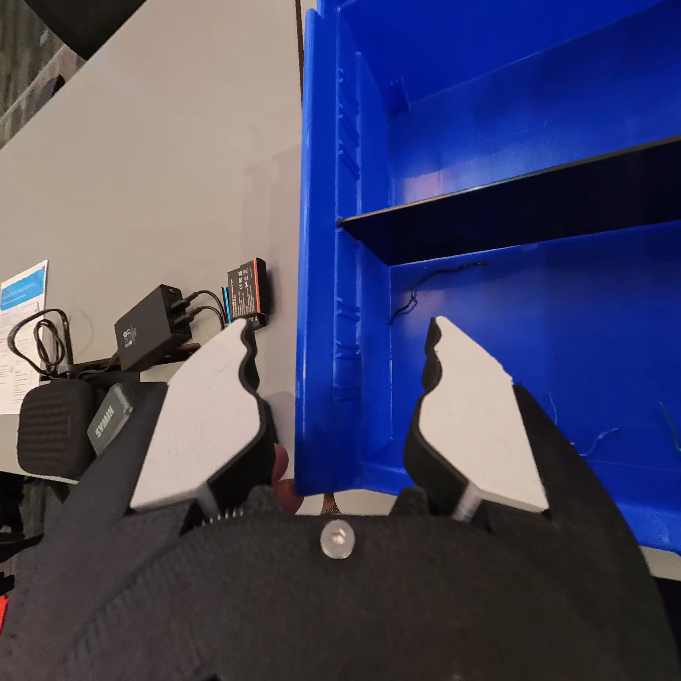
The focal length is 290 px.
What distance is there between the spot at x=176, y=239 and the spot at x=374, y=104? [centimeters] 28.7 cm
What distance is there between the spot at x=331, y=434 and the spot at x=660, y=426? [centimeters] 16.8 cm
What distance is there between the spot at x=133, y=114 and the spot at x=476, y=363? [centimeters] 61.9 cm
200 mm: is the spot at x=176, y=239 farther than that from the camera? yes
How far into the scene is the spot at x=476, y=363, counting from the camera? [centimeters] 9.5 cm
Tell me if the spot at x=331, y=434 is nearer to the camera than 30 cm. yes
